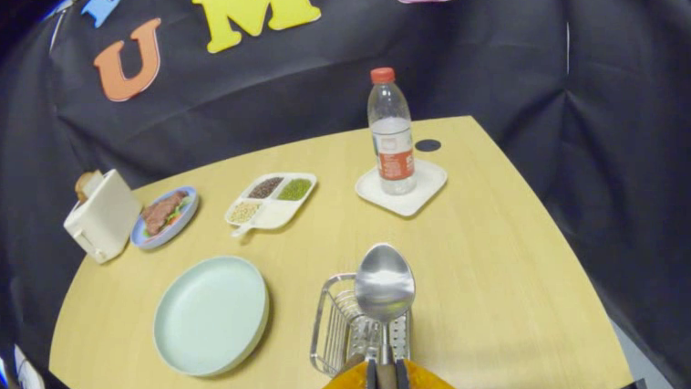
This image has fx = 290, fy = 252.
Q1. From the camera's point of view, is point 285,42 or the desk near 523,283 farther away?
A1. point 285,42

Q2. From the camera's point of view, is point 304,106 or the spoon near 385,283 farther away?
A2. point 304,106

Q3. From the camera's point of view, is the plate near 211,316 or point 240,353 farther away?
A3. the plate near 211,316

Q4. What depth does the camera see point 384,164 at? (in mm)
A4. approximately 449 millimetres

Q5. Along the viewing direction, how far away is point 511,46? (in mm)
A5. approximately 656 millimetres

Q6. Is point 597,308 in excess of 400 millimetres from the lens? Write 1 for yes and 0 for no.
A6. 0

